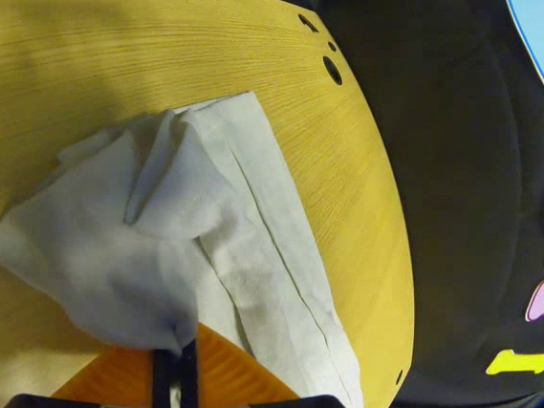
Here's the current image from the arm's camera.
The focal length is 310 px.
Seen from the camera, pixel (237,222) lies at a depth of 0.190 meters.
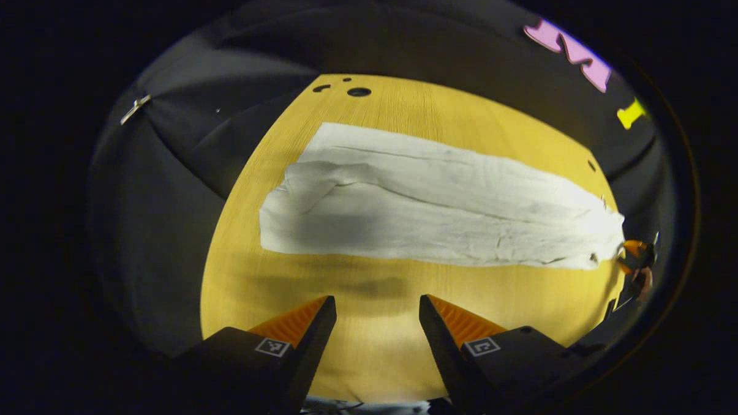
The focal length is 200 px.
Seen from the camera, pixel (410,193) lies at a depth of 0.250 meters.
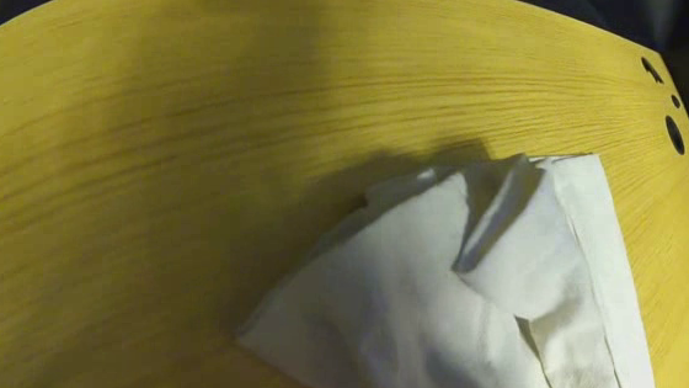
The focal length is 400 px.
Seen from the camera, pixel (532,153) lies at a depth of 0.198 meters.
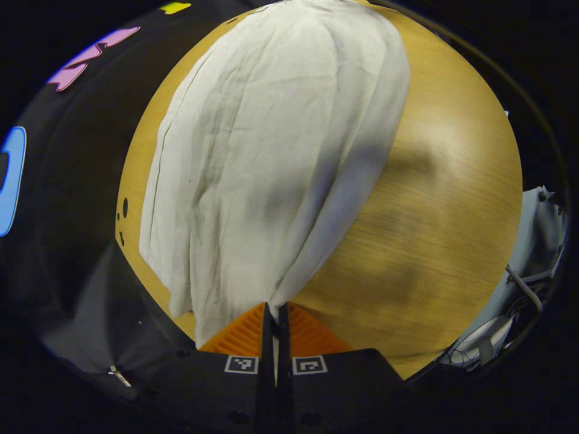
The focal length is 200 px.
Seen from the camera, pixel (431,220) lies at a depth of 0.100 meters.
